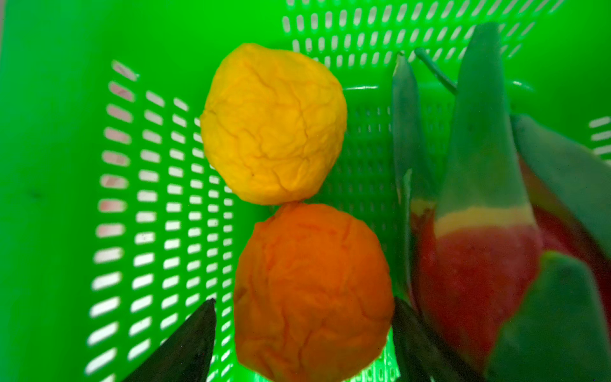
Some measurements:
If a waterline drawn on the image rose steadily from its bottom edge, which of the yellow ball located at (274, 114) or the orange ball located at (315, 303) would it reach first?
the orange ball

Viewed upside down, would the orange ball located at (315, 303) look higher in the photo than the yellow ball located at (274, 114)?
yes

